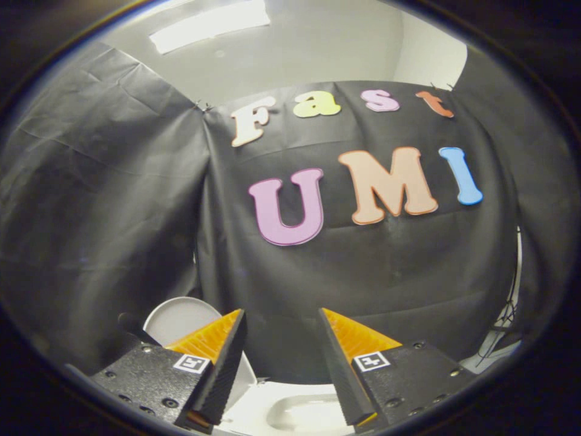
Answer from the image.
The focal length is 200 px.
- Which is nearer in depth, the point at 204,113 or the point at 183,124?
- The point at 183,124.
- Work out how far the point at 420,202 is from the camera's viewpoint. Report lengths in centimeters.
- Approximately 60.5 cm.
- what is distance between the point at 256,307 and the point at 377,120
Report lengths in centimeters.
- Approximately 107.9 cm.
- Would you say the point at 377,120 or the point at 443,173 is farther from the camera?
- The point at 377,120.
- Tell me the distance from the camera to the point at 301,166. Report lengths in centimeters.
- Approximately 78.0 cm.
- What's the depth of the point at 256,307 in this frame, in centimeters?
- Approximately 63.9 cm.
